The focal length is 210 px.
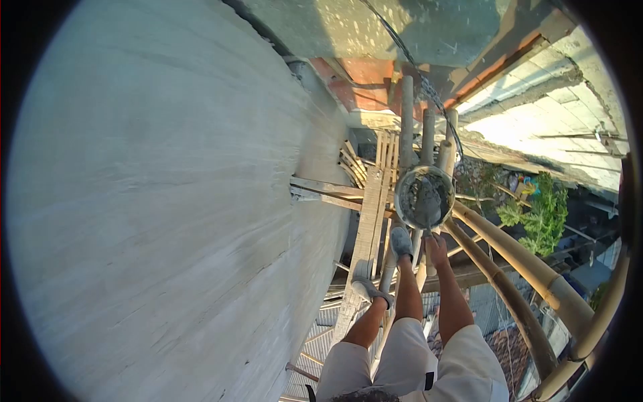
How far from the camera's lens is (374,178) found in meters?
0.96

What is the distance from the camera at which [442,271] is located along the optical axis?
47.5 cm

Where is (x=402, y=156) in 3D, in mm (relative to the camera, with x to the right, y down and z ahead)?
(388, -234, 912)

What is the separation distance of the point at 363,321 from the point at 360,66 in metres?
1.29

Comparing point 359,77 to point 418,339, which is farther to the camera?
point 359,77

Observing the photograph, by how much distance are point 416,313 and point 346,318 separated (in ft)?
1.98

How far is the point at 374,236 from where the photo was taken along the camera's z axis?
1.00 m

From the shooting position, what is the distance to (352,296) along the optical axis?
1075 millimetres

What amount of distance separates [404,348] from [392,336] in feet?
0.24

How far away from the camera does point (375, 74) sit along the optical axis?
3.362 ft

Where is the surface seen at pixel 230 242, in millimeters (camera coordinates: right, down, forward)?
(-307, 125, 642)

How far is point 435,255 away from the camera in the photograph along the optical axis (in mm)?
508

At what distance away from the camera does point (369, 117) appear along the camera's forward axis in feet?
7.65

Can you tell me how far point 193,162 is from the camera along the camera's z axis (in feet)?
1.41

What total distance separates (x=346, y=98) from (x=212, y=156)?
4.532 ft

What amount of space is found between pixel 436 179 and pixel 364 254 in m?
0.51

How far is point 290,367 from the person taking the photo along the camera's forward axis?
58.25 inches

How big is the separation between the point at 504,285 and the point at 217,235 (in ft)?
2.80

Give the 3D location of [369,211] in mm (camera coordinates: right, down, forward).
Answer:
(232, 29, 984)
